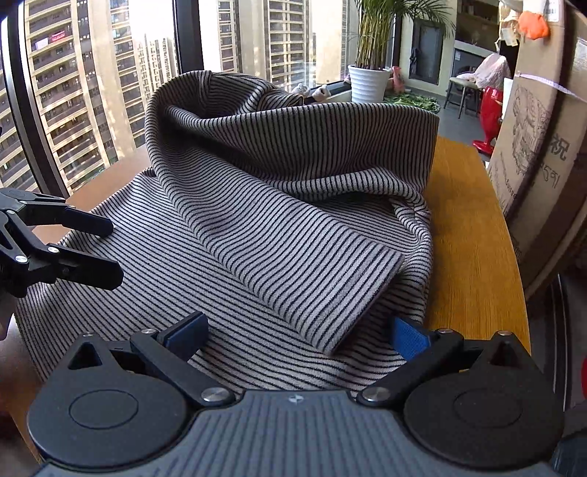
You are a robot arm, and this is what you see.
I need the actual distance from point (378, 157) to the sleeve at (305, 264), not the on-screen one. ~5.4 in
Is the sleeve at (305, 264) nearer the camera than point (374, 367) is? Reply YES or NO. NO
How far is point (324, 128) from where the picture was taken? ~8.2 in
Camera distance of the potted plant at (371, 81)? ~66.3 in
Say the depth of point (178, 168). ~8.3 in
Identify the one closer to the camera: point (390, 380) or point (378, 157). point (390, 380)
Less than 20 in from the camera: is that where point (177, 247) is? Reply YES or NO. YES
